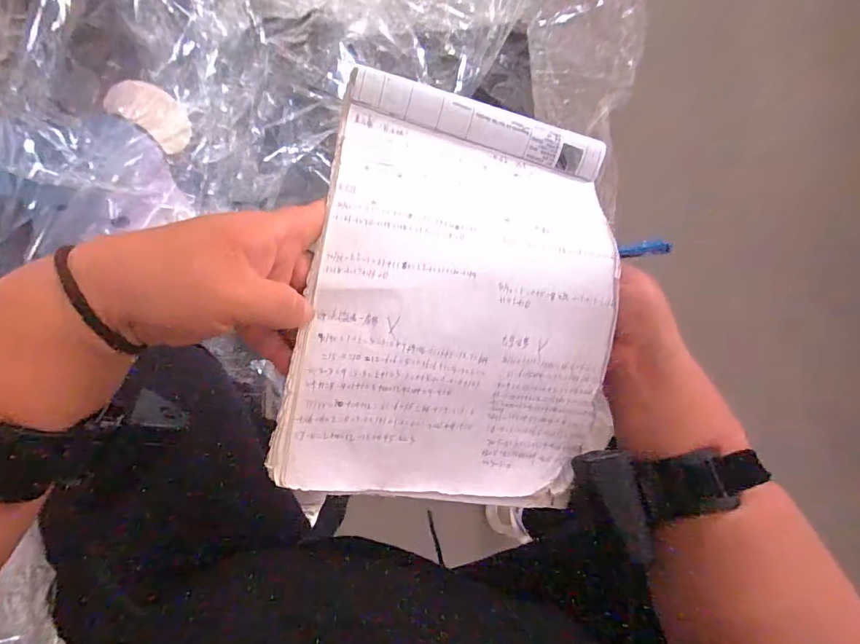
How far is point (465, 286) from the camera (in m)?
0.29
